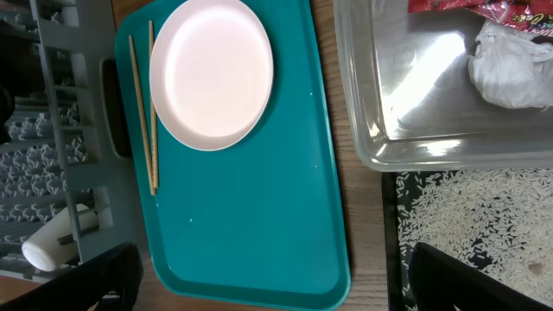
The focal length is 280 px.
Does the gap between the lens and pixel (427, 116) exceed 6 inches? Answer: Yes.
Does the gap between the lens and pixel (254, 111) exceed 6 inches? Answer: Yes.
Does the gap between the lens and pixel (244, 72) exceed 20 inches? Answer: No.
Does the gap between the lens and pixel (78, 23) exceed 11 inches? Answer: Yes.
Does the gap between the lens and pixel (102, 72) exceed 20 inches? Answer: No.
